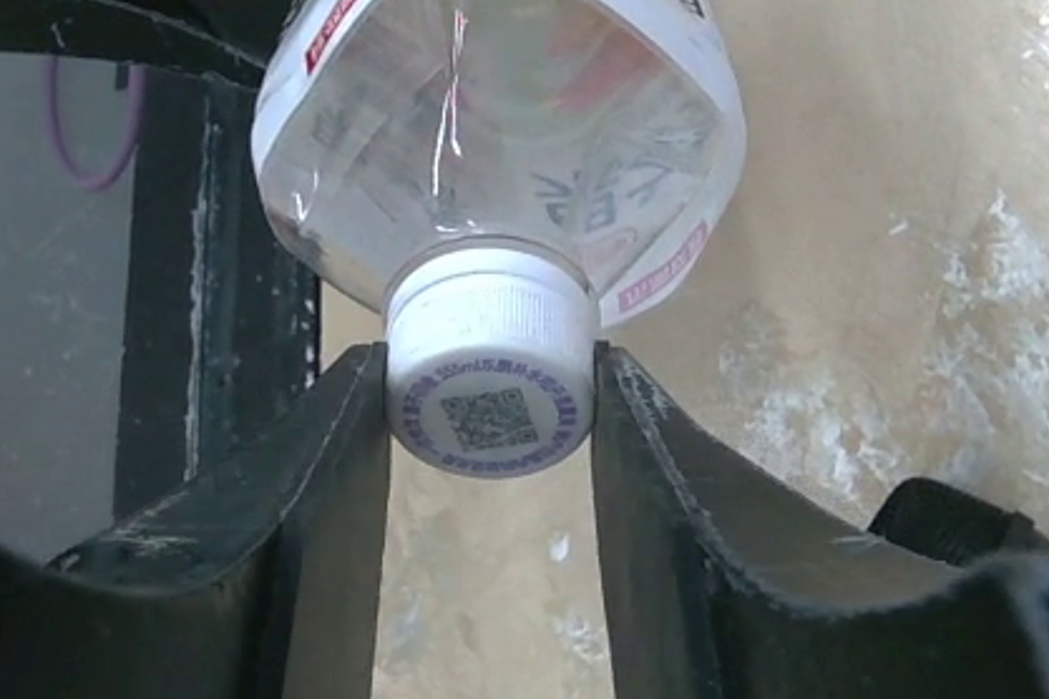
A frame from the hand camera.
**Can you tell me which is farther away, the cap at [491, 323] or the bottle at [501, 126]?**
bottle

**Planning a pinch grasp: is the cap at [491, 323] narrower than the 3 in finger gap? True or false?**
true

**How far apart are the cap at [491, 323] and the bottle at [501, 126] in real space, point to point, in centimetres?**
4

